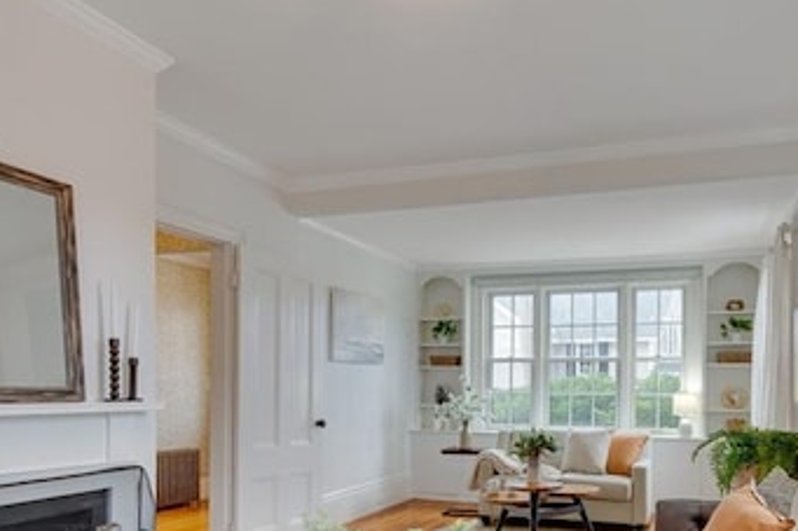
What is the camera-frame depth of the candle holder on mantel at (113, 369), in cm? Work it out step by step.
Edges: (114, 336), (114, 401)
Actual size across the view ≈ 25.7 cm
Apparent size = 401 − 336 = 65 px
Focal length ≈ 690 px
Depth = focal length × actual size / apparent size = 690 × 25.7 / 65 = 272.8 cm
